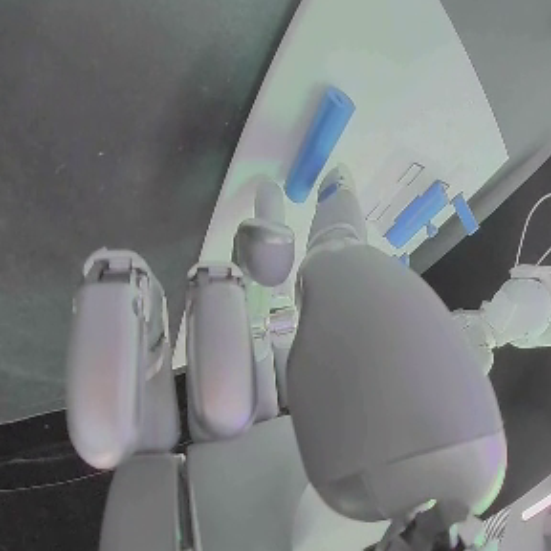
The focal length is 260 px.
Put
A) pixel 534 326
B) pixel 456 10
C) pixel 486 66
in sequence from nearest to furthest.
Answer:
1. pixel 456 10
2. pixel 486 66
3. pixel 534 326

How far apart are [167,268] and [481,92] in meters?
0.24

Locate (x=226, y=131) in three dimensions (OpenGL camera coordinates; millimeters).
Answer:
(-23, 51, -108)

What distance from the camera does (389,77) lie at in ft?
0.34

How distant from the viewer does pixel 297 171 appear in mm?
125

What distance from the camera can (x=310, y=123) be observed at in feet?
0.37

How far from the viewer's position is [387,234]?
0.21 meters

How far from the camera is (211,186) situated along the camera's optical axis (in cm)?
13.0

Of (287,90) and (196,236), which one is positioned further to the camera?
(196,236)

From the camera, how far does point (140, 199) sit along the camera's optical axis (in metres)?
0.12

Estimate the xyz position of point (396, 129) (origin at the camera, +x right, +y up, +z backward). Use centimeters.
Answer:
(7.3, 7.3, -13.7)

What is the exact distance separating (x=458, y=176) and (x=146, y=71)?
0.29 metres

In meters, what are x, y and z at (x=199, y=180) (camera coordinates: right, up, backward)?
(-0.038, 0.037, -0.124)

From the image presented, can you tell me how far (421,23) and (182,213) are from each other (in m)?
0.14

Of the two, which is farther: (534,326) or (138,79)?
(534,326)

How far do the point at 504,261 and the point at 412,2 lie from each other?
31.20 inches

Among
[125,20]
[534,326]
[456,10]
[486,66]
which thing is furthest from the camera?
[534,326]

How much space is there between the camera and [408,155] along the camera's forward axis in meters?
0.16

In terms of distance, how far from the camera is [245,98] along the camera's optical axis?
3.88 inches

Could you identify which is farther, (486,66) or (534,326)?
(534,326)

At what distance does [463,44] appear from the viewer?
95mm

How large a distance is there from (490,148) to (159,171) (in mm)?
309

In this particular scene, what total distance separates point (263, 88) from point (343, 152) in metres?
0.06
